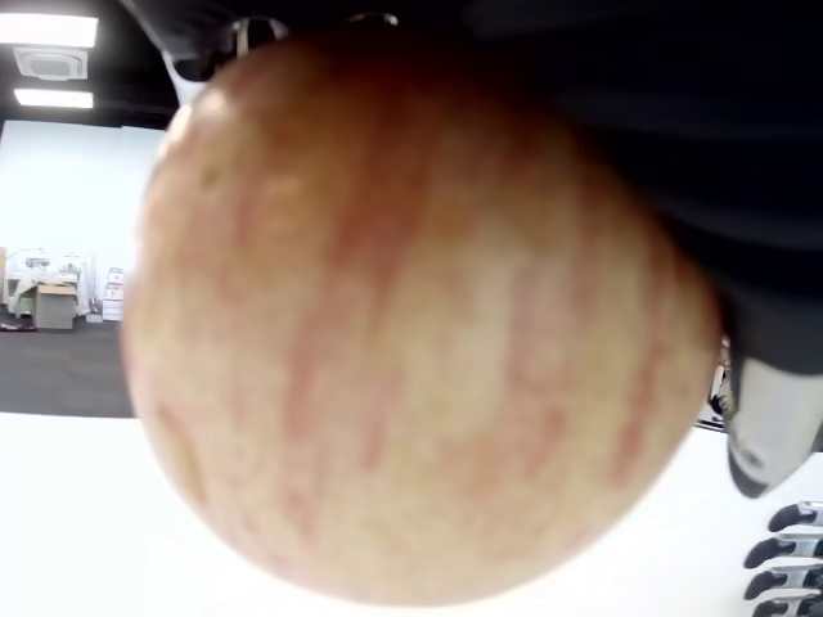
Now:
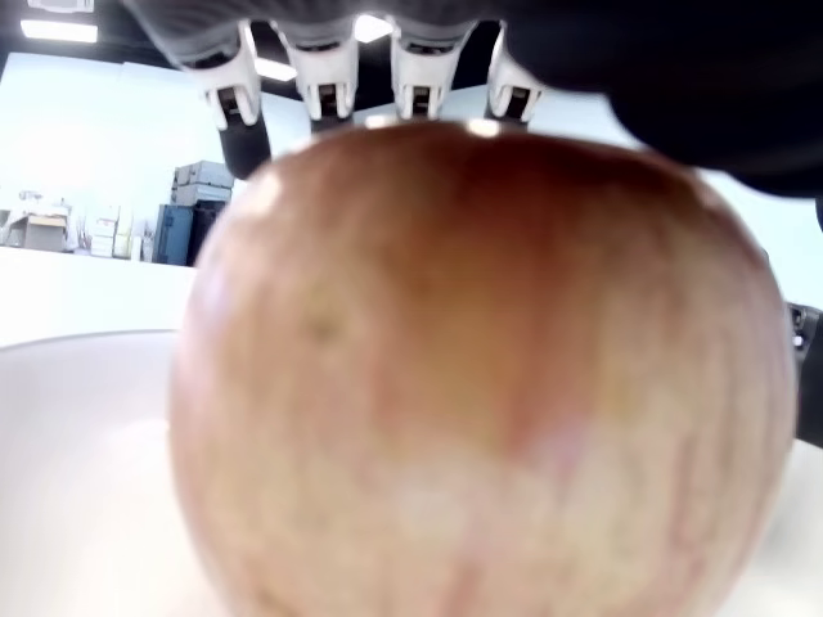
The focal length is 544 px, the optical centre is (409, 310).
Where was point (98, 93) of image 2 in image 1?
[98, 158]
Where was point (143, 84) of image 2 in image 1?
[143, 147]
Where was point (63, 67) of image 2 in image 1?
[60, 133]
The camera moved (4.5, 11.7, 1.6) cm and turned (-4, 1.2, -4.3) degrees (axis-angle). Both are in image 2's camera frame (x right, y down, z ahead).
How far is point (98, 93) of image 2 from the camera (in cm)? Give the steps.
Same point in image 1: (98, 158)
Lens distortion: too large to triangulate
Depth by eye ≈ 407.8 cm
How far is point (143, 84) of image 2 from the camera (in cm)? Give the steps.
Same point in image 1: (143, 147)
Lens distortion: too large to triangulate
Depth by eye ≈ 433.0 cm
